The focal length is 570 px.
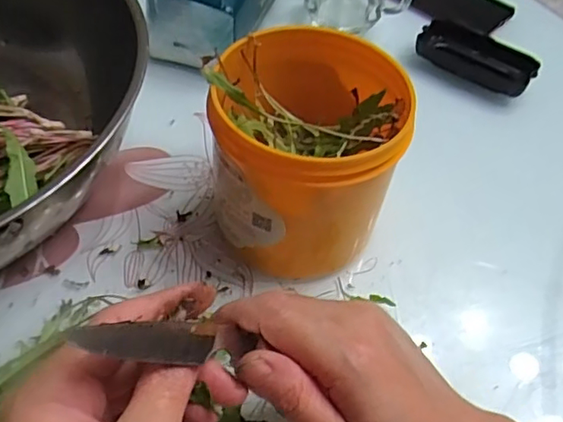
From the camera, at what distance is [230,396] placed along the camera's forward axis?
228mm

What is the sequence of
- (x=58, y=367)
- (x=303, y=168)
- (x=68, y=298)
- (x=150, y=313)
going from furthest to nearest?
(x=68, y=298)
(x=303, y=168)
(x=150, y=313)
(x=58, y=367)

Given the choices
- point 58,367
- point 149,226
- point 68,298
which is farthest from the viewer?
point 149,226

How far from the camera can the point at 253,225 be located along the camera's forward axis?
0.353 meters

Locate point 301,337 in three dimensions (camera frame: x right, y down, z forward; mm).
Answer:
(8, 53, 236)

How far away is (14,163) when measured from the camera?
1.229 ft

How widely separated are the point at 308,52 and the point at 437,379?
0.233 metres

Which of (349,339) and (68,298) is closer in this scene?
(349,339)

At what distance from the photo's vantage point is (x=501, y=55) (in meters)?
0.552

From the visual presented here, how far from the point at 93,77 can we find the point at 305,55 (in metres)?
0.172

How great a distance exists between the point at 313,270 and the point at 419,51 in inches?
10.89

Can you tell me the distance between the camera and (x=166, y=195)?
1.419 ft

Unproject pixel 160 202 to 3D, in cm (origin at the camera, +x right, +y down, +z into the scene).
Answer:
(-9.1, -0.7, 42.8)

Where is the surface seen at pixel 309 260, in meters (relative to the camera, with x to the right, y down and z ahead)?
(0.019, 0.034, 0.388)

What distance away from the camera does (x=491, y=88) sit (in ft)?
1.772

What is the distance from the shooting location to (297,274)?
15.42 inches

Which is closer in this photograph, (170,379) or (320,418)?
(170,379)

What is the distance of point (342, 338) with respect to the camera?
0.773ft

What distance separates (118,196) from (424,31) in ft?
1.107

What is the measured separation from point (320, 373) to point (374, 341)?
28 millimetres

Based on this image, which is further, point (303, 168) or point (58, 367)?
point (303, 168)

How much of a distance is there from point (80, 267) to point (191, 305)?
179mm

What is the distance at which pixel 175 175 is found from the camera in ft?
1.465
